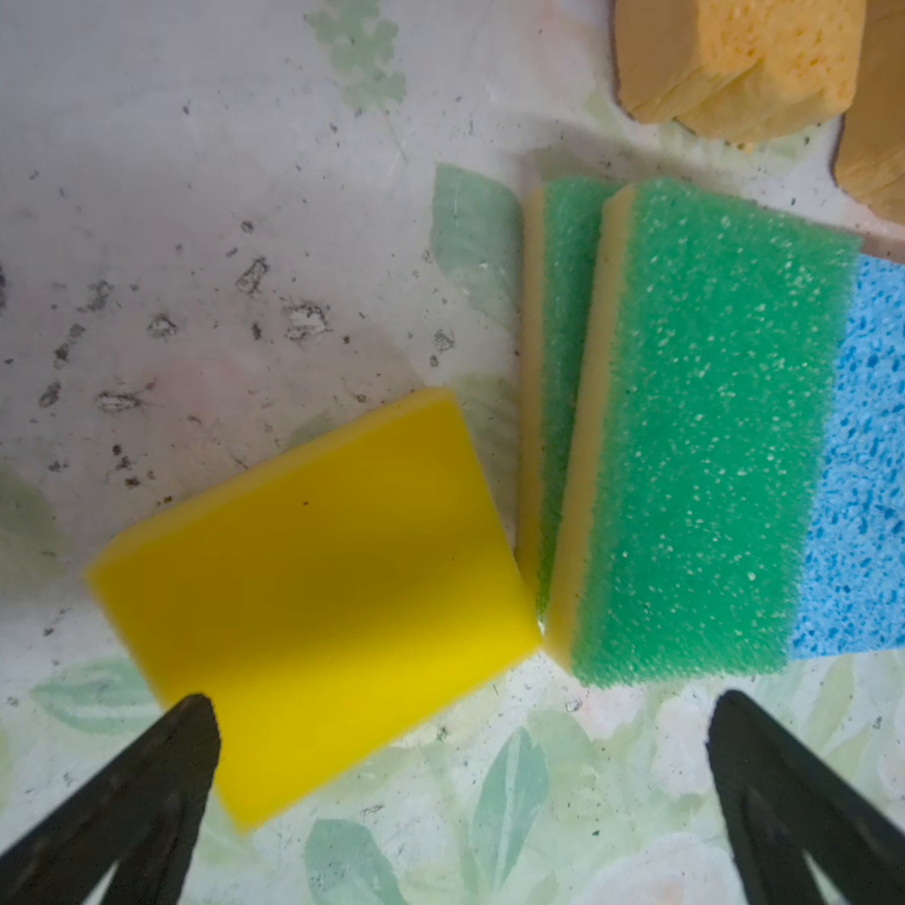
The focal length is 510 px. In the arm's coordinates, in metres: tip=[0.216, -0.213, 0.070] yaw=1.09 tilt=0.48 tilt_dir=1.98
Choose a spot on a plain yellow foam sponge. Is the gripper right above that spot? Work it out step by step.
Plain yellow foam sponge: pixel (321, 595)
Where the gripper would land: (418, 641)
Gap right in the picture ≈ -0.023 m
Gap up in the picture ≈ 0.014 m
Picture right, in the arm's axes = (cos(yaw), sin(yaw)) = (cos(1.09), sin(1.09)) = (0.462, 0.887)
Picture up, in the arm's axes = (-sin(yaw), cos(yaw)) = (-0.887, 0.462)
Move = gap right × picture right + gap up × picture up = -0.023 × (0.462, 0.887) + 0.014 × (-0.887, 0.462) = (-0.023, -0.014) m
Target = tip + move = (0.216, -0.213) + (-0.023, -0.014) = (0.193, -0.227) m
Length of the move = √((-0.023)² + (-0.014)²) = 0.027 m
Lined up (within 0.02 m)? 0.027 ≥ 0.02, so no
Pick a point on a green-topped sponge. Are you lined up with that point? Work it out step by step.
Green-topped sponge: pixel (723, 284)
Where the gripper would land: (418, 641)
Gap right in the picture ≈ 0.072 m
Gap up in the picture ≈ 0.082 m
Picture right, in the arm's axes = (cos(yaw), sin(yaw)) = (cos(1.09), sin(1.09)) = (0.462, 0.887)
Picture up, in the arm's axes = (-sin(yaw), cos(yaw)) = (-0.887, 0.462)
Move = gap right × picture right + gap up × picture up = 0.072 × (0.462, 0.887) + 0.082 × (-0.887, 0.462) = (-0.039, 0.102) m
Target = tip + move = (0.216, -0.213) + (-0.039, 0.102) = (0.177, -0.111) m
Length of the move = √((-0.039)² + 0.102²) = 0.109 m
Lined up (within 0.02 m)? 0.109 ≥ 0.02, so no
